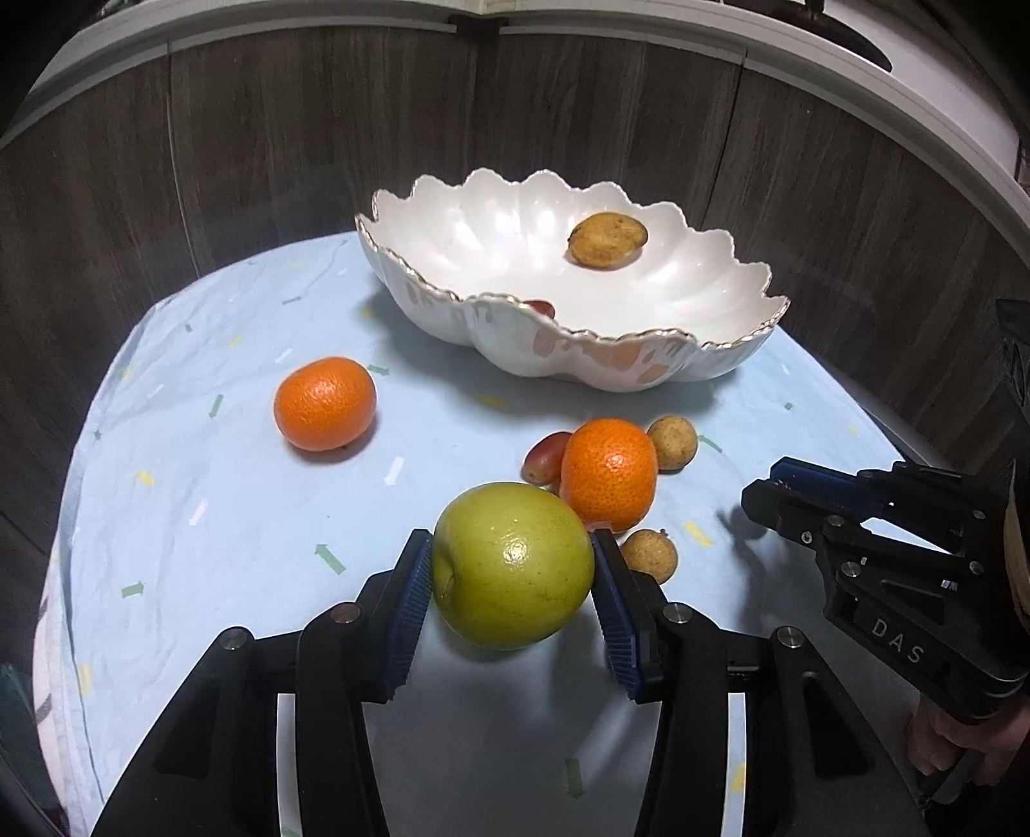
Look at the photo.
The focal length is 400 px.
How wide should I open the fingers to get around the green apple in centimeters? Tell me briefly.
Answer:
Best guess: 4.2 cm.
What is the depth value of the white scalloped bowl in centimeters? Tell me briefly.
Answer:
That's 29.5 cm.
